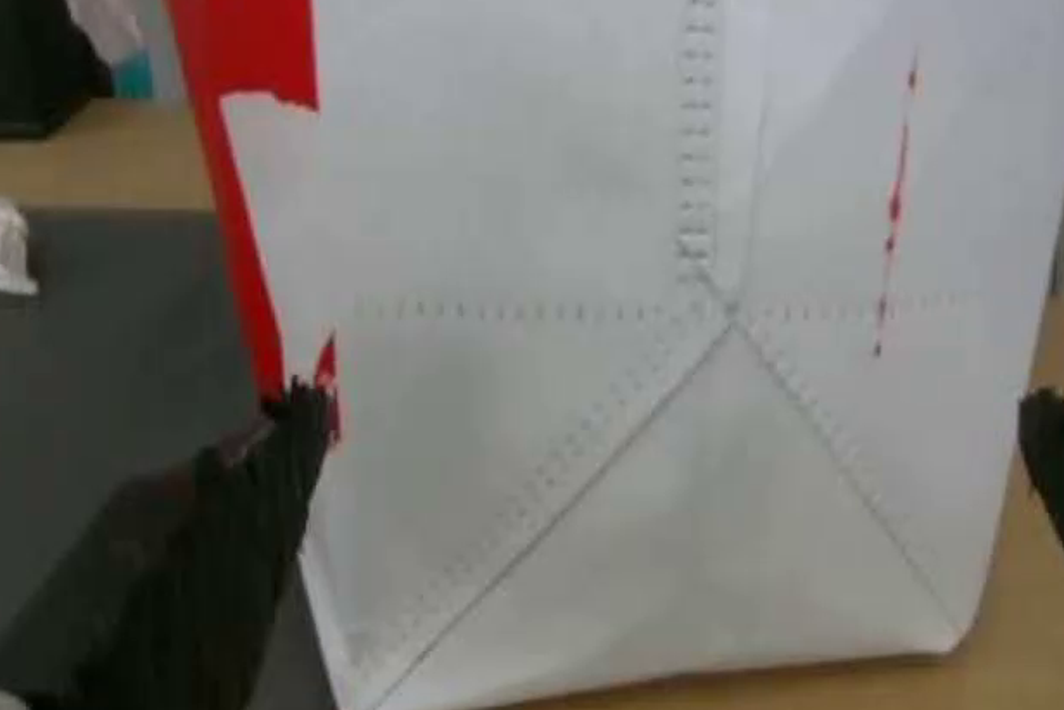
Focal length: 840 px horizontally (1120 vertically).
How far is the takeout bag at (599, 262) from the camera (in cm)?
22.4
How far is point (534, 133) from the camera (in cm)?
19.6
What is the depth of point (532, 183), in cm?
19.9
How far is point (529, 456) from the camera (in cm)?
21.9
